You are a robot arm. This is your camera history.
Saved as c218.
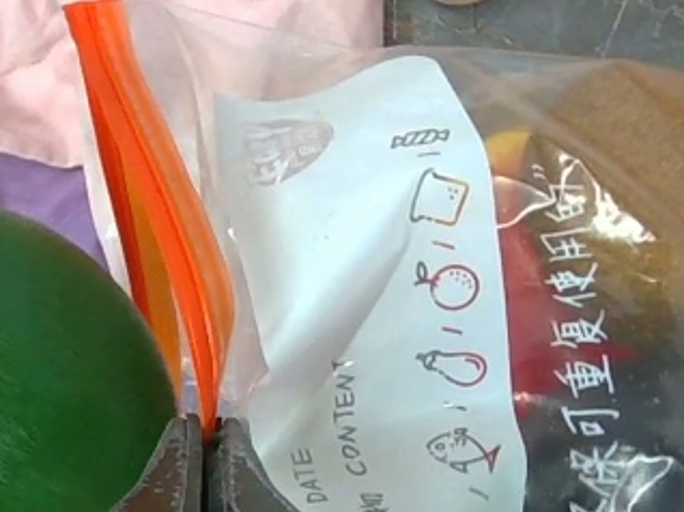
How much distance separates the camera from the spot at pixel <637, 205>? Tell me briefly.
Roughly 16.3 cm.
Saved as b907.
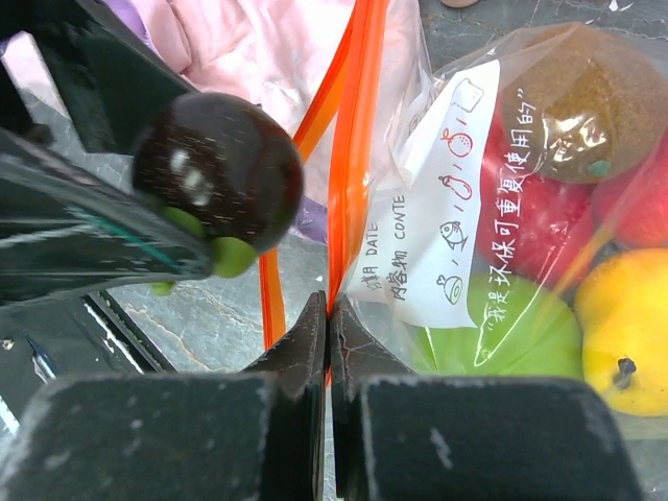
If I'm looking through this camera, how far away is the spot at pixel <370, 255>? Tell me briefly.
Roughly 12.8 cm.
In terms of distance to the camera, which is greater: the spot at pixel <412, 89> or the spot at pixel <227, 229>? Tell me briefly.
The spot at pixel <412, 89> is the more distant one.
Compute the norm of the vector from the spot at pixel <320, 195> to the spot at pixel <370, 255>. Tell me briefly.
Somewhere around 15.8 cm.
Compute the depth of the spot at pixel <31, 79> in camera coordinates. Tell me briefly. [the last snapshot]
It's about 33.3 cm away.
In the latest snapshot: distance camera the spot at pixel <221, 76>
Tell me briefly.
I'd say 31.2 cm.
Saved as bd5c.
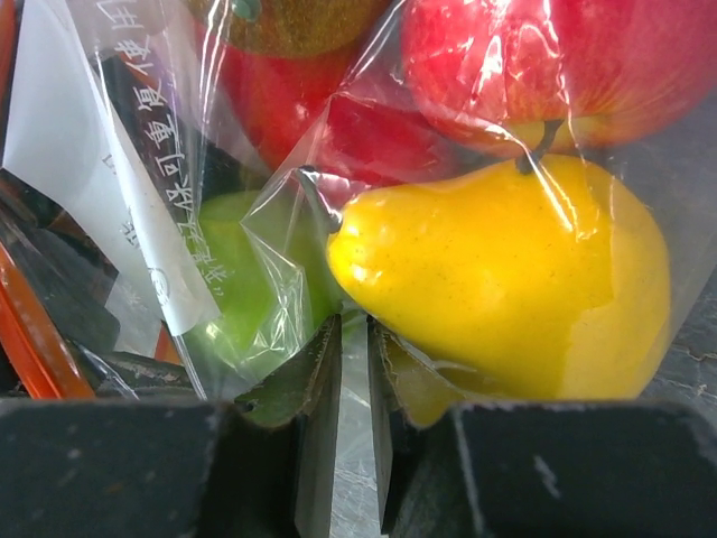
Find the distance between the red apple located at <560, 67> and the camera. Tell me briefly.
The depth is 10.6 cm.
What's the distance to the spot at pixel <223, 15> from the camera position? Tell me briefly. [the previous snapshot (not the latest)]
The spot at pixel <223, 15> sits about 29.5 cm away.
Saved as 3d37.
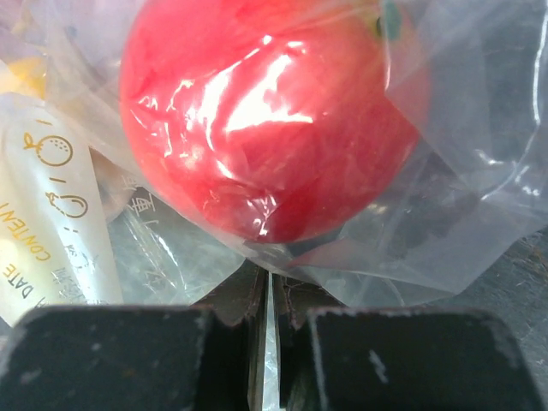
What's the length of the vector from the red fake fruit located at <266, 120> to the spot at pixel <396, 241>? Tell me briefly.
Estimated: 7.6 cm.
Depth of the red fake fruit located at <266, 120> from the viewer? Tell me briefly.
7.7 cm, roughly.
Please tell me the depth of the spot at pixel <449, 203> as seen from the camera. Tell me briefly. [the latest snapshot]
Somewhere near 11.7 cm.
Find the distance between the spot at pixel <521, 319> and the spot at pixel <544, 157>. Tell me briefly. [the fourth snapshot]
That's roughly 5.6 cm.
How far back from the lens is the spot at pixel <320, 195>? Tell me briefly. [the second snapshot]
28.0 cm or so.
